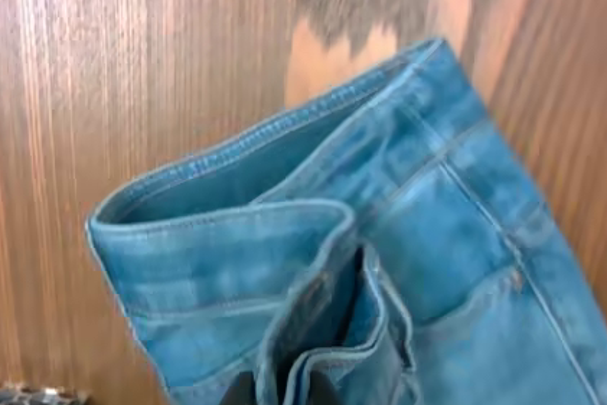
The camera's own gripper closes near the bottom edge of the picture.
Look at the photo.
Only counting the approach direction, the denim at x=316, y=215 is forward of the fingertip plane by 9.6 cm.
